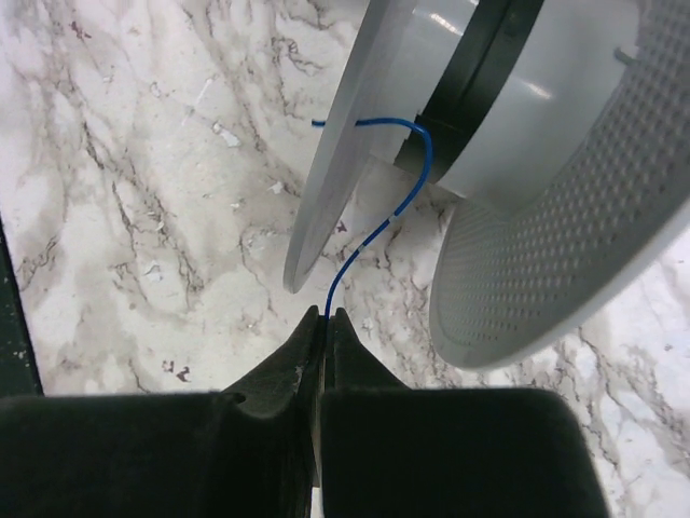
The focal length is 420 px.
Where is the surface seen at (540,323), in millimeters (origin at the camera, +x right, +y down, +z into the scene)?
(46, 15, 100)

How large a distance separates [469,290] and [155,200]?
202 mm

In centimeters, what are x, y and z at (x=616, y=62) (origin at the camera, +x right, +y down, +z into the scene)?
(7.2, -5.4, 11.2)

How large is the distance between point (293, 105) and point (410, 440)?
0.835 ft

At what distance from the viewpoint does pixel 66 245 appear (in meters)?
0.265

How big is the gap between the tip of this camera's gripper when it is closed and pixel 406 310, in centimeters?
12.4

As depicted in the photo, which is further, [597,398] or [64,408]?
[597,398]

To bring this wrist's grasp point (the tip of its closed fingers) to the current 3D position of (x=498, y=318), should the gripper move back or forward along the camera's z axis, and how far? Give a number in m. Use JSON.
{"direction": "back", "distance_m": 0.026}

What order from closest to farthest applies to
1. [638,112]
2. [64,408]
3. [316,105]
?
[64,408] < [638,112] < [316,105]

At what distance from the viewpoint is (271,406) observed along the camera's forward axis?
6.7 centimetres

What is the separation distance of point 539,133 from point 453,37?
37 millimetres

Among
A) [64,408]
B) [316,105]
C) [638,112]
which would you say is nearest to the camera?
[64,408]

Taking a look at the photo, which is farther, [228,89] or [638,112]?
[228,89]

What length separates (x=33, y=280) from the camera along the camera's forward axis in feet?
0.876

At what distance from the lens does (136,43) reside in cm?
25.6

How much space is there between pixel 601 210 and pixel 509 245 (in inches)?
1.70

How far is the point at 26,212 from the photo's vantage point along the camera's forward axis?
10.40 inches

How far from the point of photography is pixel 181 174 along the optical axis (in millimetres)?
261

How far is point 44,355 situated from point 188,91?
193 mm

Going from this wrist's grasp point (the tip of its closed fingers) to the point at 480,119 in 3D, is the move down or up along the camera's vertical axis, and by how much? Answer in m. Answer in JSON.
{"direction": "up", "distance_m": 0.062}

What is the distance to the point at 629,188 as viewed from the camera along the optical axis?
88 mm

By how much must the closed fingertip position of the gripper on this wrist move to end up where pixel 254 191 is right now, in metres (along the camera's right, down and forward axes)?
(-0.052, -0.063, 0.112)

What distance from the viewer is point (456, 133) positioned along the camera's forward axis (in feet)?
0.426

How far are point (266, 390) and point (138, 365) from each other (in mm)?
231

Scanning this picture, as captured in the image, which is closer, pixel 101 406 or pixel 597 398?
pixel 101 406

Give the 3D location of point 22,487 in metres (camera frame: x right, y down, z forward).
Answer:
(-0.023, 0.016, 0.029)

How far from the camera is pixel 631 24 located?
11.2cm
